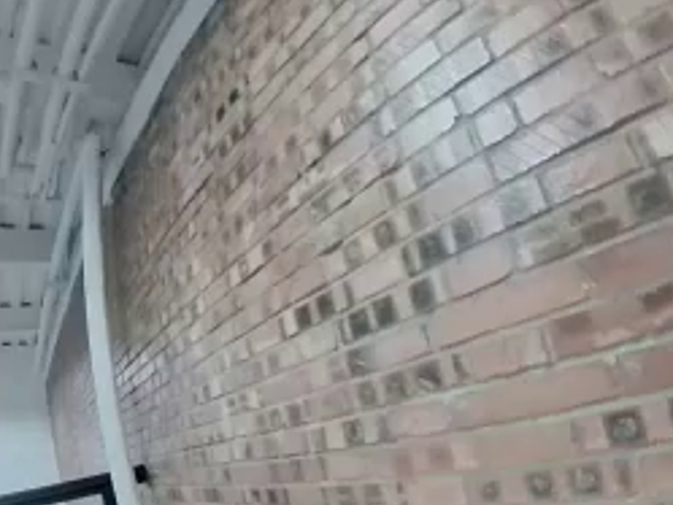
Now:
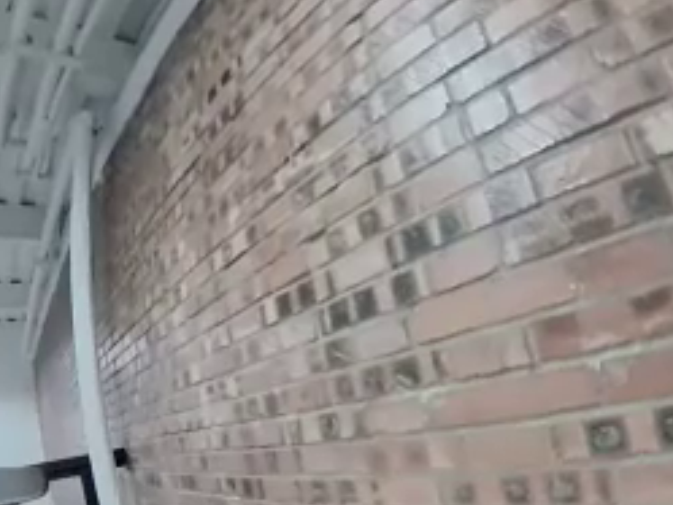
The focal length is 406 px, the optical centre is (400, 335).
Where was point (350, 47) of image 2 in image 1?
[356, 64]
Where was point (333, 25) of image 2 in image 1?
[339, 43]
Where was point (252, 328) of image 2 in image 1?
[272, 340]
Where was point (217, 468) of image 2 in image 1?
[241, 480]
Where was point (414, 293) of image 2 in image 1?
[432, 299]
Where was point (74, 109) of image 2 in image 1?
[79, 132]
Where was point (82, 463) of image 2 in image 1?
[103, 481]
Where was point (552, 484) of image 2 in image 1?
[575, 477]
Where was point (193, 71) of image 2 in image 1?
[199, 91]
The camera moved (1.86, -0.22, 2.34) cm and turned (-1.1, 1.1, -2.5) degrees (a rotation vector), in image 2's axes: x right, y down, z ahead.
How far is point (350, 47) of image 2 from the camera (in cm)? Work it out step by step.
In image 1: (356, 64)
Lens distortion: too large to triangulate
Estimated depth: about 64.8 cm
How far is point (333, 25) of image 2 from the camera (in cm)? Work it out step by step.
In image 1: (339, 43)
Lens distortion: too large to triangulate
Estimated depth: about 67.2 cm
